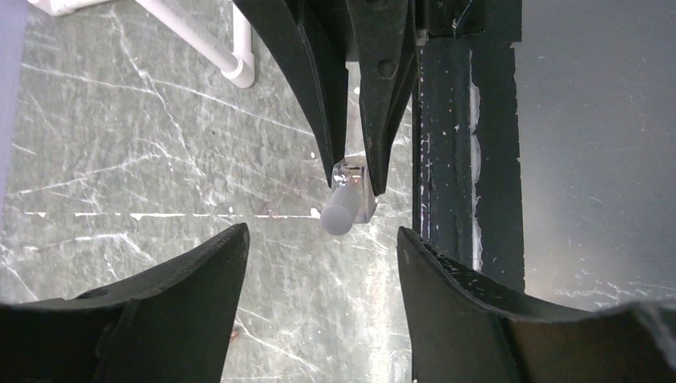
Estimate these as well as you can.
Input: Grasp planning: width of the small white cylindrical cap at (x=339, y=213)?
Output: 1.5 cm
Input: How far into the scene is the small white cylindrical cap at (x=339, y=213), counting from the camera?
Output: 15.6 cm
